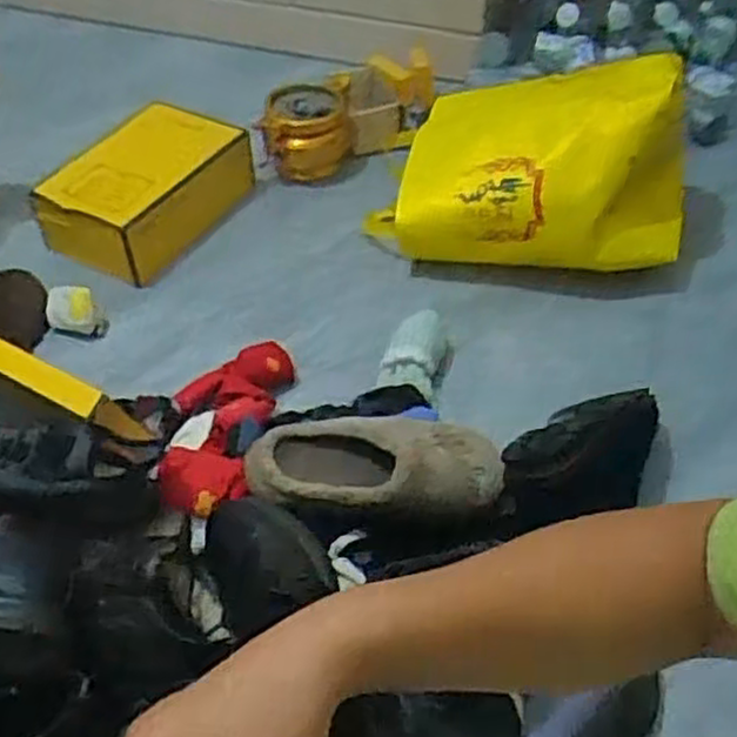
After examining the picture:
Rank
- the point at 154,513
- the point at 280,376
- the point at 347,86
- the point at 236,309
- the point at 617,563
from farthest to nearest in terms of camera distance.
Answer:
the point at 347,86
the point at 236,309
the point at 280,376
the point at 154,513
the point at 617,563

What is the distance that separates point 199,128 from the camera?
51.54 inches

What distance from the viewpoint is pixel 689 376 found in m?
1.11

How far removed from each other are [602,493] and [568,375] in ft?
0.90

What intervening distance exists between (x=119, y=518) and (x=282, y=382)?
304 millimetres

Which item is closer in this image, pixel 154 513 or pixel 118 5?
pixel 154 513

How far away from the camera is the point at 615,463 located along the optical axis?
0.87 metres

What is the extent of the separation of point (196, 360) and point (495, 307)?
1.336 ft

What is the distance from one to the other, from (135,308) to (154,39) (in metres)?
0.69

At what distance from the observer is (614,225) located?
1.15m

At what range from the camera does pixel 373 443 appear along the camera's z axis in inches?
35.27

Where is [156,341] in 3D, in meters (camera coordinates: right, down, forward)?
(-0.283, -0.036, 1.191)

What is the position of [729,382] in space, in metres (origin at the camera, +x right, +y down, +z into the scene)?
(0.452, 0.018, 1.099)

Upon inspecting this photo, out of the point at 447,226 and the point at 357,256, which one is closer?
the point at 447,226

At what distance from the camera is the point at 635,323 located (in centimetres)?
118.4

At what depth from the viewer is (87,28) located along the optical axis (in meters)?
1.74

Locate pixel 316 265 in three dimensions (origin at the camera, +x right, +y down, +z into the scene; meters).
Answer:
(-0.076, -0.153, 1.318)

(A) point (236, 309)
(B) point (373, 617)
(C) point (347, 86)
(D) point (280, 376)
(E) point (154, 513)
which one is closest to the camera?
(B) point (373, 617)

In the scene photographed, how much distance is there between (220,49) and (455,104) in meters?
0.61

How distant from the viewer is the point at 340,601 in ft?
1.20

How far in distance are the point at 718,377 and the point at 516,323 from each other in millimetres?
264

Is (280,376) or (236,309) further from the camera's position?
(236,309)

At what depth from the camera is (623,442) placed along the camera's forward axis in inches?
34.57
